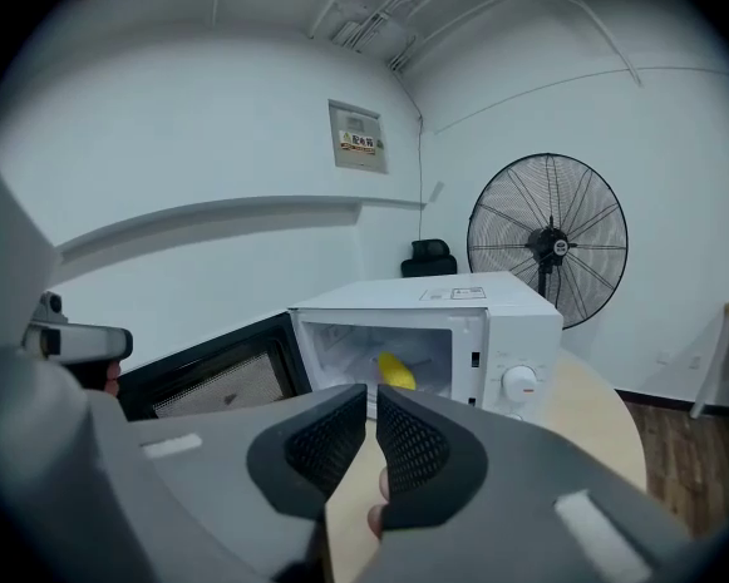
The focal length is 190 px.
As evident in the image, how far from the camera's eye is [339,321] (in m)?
0.32

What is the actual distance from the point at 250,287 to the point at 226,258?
21.2 cm

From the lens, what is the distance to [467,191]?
128.4 cm

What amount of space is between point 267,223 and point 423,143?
152.3 cm

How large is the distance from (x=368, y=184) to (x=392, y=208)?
0.914ft

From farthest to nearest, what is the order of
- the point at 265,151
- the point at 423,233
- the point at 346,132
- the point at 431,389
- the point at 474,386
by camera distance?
1. the point at 423,233
2. the point at 346,132
3. the point at 265,151
4. the point at 431,389
5. the point at 474,386

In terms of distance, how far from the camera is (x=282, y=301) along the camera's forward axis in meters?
1.13

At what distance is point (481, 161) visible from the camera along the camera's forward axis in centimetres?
112.5

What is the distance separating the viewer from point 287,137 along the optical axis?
89.9cm

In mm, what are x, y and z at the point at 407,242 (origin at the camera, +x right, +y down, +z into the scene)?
(346, -401, 1500)

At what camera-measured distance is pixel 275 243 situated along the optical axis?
1082 mm

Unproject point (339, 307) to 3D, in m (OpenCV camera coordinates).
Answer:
(-0.041, 0.027, 0.309)

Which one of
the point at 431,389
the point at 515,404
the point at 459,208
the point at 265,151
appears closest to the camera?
the point at 515,404

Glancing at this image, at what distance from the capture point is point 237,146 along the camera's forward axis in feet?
2.51

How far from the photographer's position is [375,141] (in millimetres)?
1259

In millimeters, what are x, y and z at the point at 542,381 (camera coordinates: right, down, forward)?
(203, 104, 154)

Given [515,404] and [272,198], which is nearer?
[515,404]

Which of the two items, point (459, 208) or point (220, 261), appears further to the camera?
point (459, 208)

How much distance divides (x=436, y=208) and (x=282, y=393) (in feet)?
5.58

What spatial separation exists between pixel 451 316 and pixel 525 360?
102 millimetres

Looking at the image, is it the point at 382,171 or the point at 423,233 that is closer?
the point at 382,171

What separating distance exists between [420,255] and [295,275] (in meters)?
0.93

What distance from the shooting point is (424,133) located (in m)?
1.42
